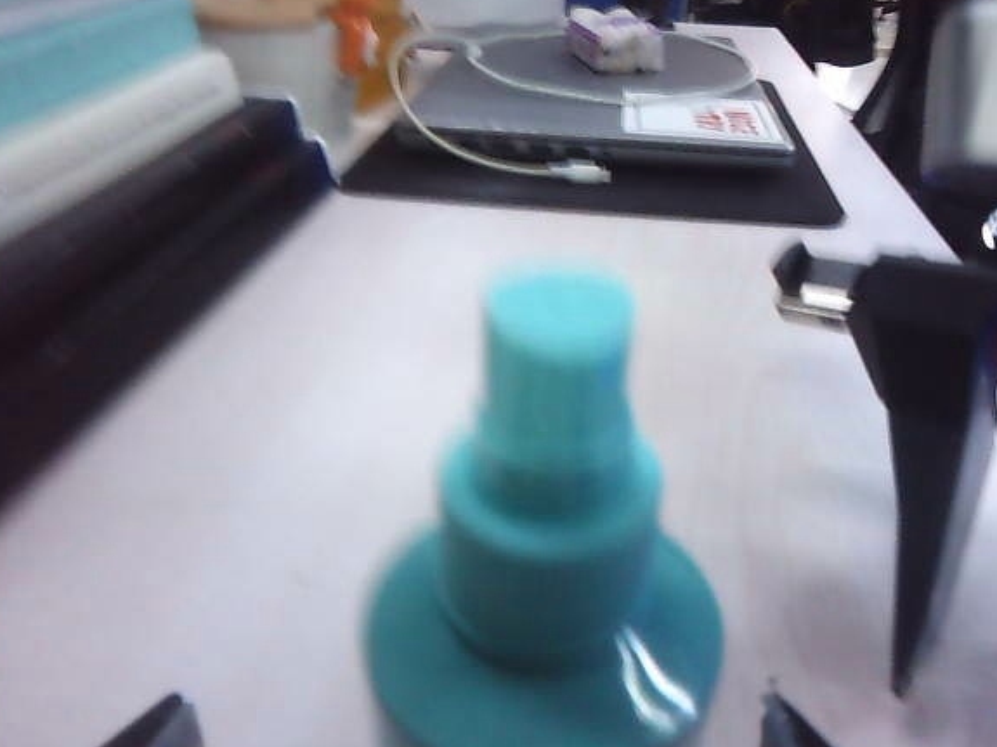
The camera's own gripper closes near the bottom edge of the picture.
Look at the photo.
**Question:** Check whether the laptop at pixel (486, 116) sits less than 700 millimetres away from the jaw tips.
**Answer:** Yes

